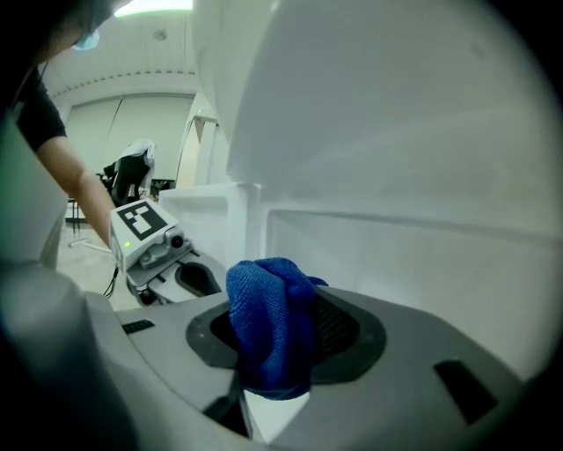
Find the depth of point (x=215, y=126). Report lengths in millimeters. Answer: I'd estimate 498 mm.
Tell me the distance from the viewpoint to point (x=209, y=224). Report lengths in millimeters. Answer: Depth: 226 mm.
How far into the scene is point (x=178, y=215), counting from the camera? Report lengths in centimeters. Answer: 28.0 cm from the camera.
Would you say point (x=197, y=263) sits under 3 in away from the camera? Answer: No.
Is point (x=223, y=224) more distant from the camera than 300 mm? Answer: No.
